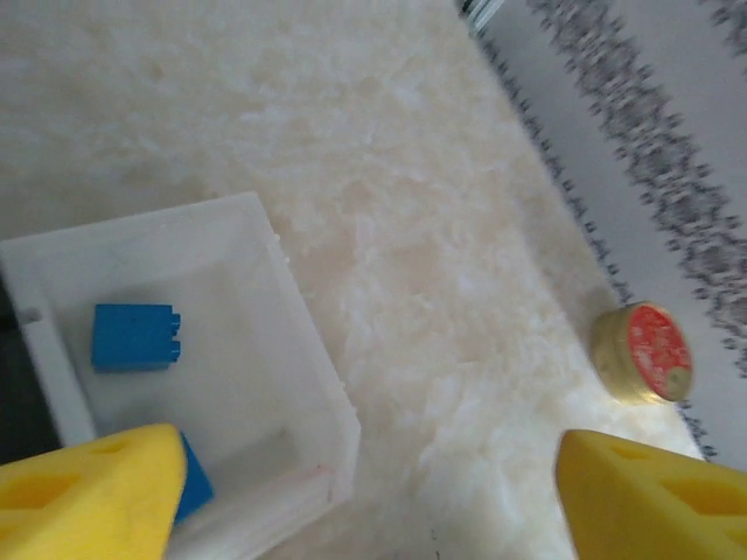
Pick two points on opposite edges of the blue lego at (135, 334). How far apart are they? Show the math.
Actual size ≈ 3.5 cm
Edge pixels: (135, 305), (135, 370)
Apparent size = 370 - 305 = 65 px
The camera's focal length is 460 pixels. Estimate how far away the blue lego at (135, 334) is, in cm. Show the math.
Distance from the camera = focal length * actual size / apparent size = 460 * 3.5 / 65 = 24.8 cm
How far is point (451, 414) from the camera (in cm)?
35.6
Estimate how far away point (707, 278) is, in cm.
48.5
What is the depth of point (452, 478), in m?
0.339
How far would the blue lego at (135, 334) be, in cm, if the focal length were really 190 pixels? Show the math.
Distance from the camera = focal length * actual size / apparent size = 190 * 3.5 / 65 = 10.2 cm
